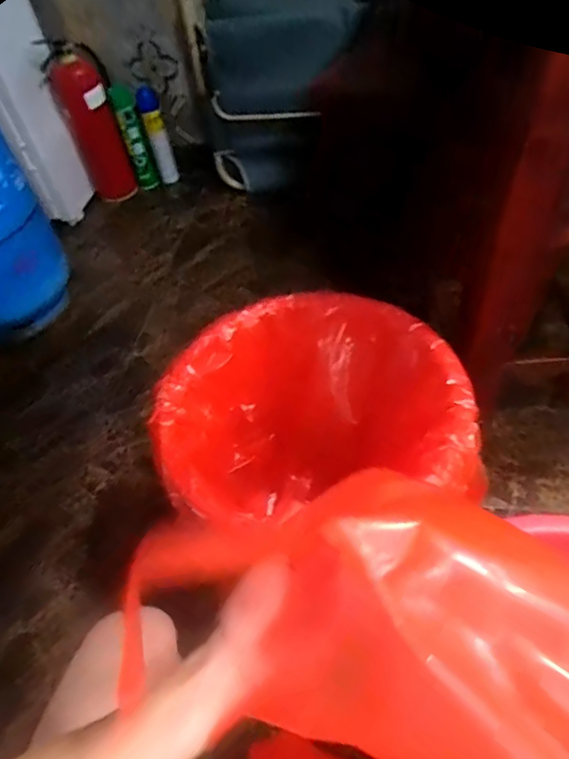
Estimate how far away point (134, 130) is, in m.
1.557
